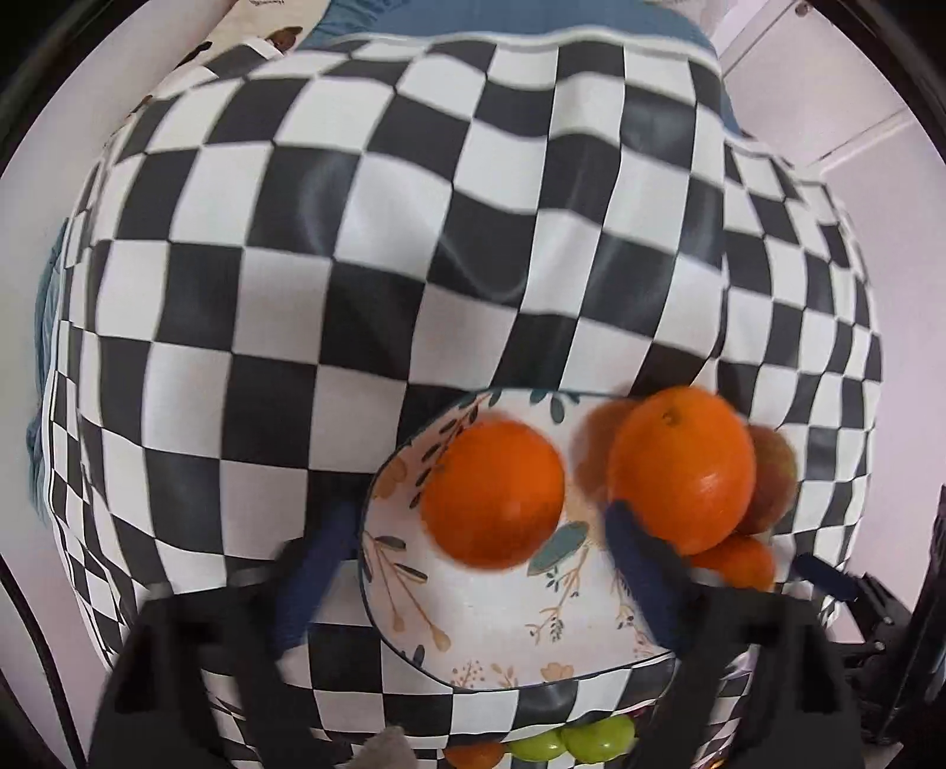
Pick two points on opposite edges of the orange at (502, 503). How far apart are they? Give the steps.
Actual span ≈ 5.6 cm
Endpoints: (443, 453), (547, 540)
Span in the image = √((547 - 443)² + (540 - 453)²) = 136 px
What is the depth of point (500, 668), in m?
0.152
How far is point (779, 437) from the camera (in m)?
0.155
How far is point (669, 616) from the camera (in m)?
0.065
